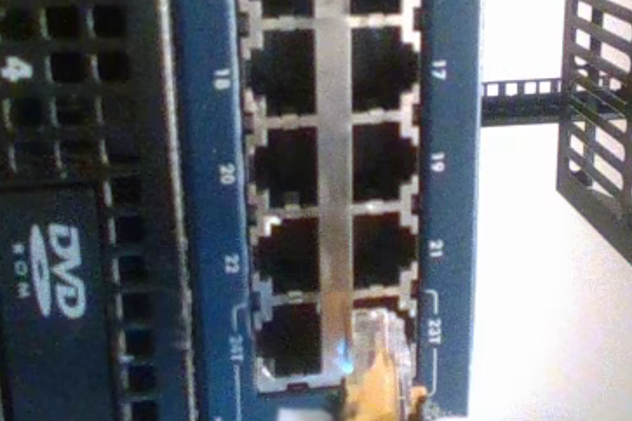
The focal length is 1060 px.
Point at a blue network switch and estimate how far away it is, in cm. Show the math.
Pixel: (455, 53)
Edge pixels: (183, 132), (476, 132)
Size in the image = 476 - 183 = 293 px
Real size ≈ 4.3 cm
Distance = focal length × real size / size in the image = 1060 × 4.3 / 293 = 15.6 cm
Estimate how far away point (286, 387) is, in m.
0.168
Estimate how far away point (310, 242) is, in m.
0.161
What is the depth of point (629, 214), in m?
0.513
